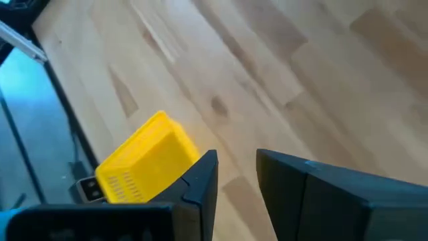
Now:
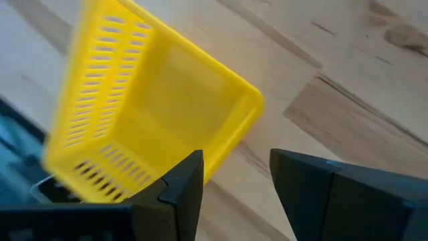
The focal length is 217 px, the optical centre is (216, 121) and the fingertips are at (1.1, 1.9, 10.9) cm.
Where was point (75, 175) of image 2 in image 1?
[107, 182]
